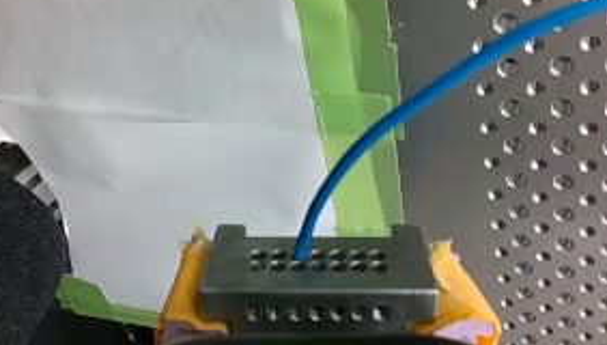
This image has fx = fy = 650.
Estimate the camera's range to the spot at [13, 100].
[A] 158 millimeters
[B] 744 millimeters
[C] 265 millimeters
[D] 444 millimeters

D

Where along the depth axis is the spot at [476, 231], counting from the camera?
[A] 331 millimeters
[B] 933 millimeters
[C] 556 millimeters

A

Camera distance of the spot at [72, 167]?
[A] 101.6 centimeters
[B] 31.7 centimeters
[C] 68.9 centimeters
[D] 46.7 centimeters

D

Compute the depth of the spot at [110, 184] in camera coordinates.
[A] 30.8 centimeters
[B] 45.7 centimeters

B

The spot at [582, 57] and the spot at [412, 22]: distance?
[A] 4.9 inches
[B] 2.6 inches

B

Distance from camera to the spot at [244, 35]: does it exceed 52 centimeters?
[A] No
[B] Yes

A

